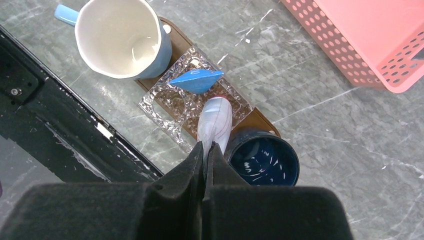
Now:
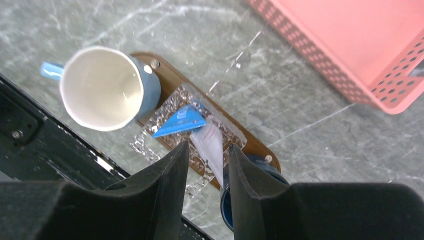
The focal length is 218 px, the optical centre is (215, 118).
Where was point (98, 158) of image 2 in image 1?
[98, 124]
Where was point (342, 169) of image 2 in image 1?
[340, 152]
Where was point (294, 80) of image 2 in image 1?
[300, 60]
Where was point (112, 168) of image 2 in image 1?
[112, 136]
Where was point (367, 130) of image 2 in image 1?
[366, 115]
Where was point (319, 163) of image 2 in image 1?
[318, 144]
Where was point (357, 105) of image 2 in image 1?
[359, 90]
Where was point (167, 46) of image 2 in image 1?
[179, 15]
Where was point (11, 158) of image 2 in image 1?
[7, 118]
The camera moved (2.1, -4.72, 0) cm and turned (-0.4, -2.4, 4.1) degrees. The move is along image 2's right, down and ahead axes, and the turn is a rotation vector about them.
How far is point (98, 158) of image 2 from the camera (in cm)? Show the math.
Same point in image 1: (98, 124)
Lens distortion: small
With the camera's turn undone = (98, 124) rotated by (0.4, 2.4, -4.1) degrees = (110, 130)
Disparity in y = 130 − 158 = -28 px
Pixels from centre = 130 − 118 = 12 px
Depth = (focal length × move down − pixels from centre × move ahead) / disparity = (218 × (-4.72) − 12 × 0) / (-28) = (-1028.96 − 0) / (-28) = -1028.96 / (-28) = 36.7 cm
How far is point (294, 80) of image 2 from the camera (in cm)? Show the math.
Same point in image 1: (300, 60)
Lens distortion: small
With the camera's turn undone = (300, 60) rotated by (0.4, 2.4, -4.1) degrees = (306, 51)
Disparity in y = 51 − 80 = -29 px
Pixels from centre = 51 − 118 = -67 px
Depth = (focal length × move down − pixels from centre × move ahead) / disparity = (218 × (-4.72) − (-67) × 0) / (-29) = (-1028.96 − 0) / (-29) = -1028.96 / (-29) = 35.5 cm
